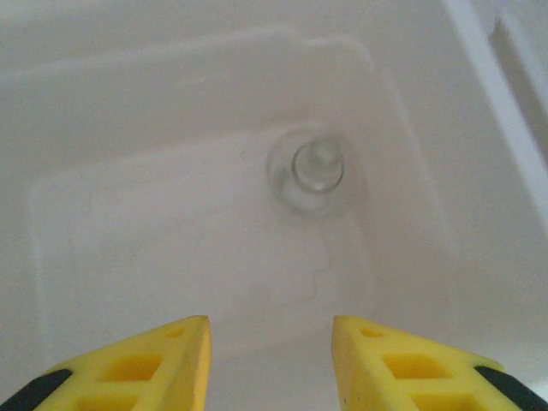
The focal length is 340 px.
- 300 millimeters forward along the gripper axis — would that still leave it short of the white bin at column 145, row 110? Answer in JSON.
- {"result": false}
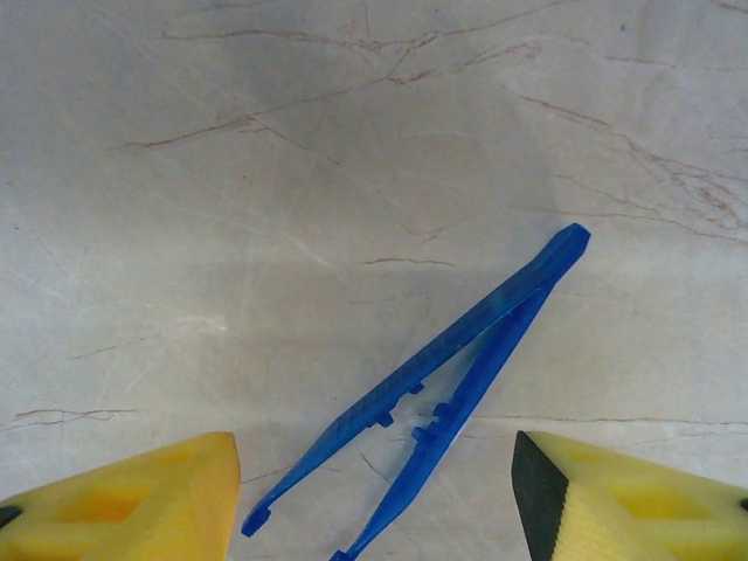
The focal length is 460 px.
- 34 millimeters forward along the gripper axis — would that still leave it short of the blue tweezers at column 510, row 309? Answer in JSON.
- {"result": false}
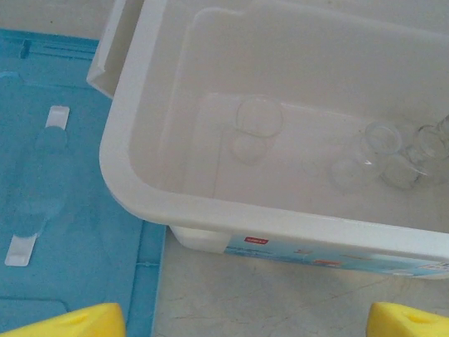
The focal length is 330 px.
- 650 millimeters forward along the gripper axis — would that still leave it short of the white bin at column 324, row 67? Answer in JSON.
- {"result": false}
